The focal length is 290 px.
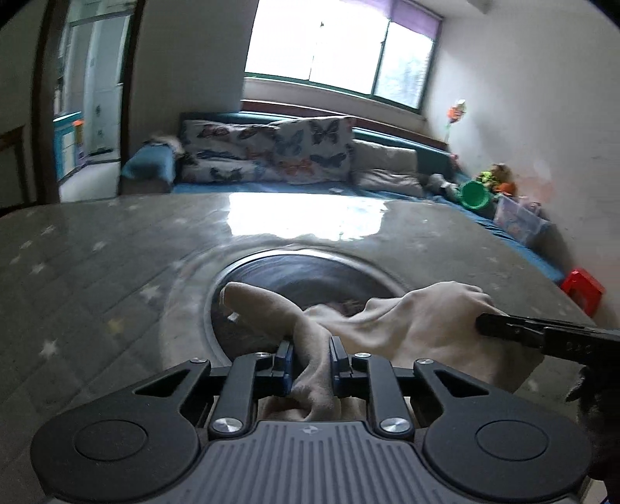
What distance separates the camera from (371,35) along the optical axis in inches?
82.63

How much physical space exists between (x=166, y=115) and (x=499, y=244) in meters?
1.96

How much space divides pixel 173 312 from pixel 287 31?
2787mm

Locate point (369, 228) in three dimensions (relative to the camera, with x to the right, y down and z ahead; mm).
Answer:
(107, -84, 527)

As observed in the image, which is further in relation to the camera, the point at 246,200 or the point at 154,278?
the point at 246,200

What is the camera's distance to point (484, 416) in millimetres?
58

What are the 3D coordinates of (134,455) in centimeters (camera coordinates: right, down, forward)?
(-3.9, 4.0, 4.5)

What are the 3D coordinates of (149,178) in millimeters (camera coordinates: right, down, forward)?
(-675, -400, 1017)

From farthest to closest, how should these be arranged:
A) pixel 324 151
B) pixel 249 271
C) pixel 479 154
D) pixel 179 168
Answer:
pixel 479 154
pixel 324 151
pixel 179 168
pixel 249 271

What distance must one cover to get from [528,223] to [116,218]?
2.16 m

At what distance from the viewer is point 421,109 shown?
107.10 inches

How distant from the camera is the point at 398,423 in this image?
63 mm

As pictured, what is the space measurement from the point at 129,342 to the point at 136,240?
7.60 inches

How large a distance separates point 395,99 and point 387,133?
29.51 inches

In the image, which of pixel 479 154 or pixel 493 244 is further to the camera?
pixel 479 154

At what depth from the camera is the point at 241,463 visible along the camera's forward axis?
5.1cm

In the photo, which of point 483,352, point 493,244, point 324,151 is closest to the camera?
point 483,352

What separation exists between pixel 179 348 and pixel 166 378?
175mm

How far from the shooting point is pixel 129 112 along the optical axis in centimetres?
141.0

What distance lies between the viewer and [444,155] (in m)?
2.22

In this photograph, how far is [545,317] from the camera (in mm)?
394

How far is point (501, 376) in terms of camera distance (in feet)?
0.62

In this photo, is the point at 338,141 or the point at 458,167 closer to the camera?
the point at 338,141
